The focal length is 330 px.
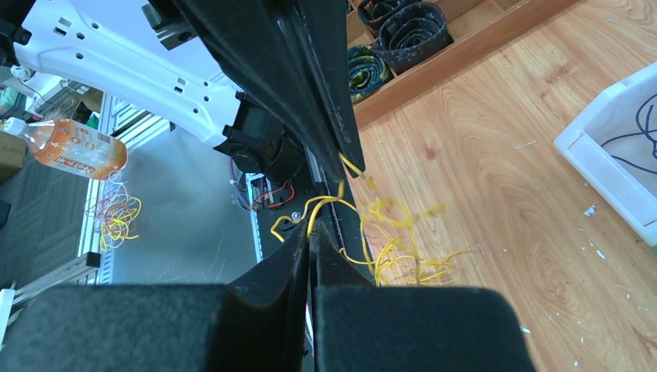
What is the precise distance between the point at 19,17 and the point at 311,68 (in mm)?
333

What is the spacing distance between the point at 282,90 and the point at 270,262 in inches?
2.17

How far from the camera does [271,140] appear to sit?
0.417m

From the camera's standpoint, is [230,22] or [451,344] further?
[230,22]

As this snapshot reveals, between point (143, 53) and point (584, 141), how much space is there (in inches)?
17.37

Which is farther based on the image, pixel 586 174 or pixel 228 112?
pixel 228 112

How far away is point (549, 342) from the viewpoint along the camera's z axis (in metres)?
0.305

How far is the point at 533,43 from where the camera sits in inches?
16.39

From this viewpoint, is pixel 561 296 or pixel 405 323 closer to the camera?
pixel 405 323

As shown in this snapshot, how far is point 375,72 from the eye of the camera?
1.516ft

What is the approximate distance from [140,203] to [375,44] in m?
0.550

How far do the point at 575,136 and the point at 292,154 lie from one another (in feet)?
1.082

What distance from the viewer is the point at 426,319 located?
3.2 cm

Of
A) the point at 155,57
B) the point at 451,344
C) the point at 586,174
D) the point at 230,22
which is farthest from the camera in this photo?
the point at 155,57

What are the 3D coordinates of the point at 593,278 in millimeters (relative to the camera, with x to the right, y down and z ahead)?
(244, 85, 307)

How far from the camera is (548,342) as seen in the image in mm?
305

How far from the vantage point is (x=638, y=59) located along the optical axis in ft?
1.168

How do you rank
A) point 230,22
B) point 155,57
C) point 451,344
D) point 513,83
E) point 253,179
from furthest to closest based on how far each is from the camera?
1. point 253,179
2. point 513,83
3. point 155,57
4. point 230,22
5. point 451,344

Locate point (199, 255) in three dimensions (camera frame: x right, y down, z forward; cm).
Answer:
(-21.2, 11.5, 54.6)

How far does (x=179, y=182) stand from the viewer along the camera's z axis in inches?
25.21

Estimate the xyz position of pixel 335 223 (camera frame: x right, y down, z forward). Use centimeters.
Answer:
(0.9, 5.1, 46.0)

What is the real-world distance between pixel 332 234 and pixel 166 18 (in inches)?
13.82

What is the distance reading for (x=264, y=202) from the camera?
51.5cm
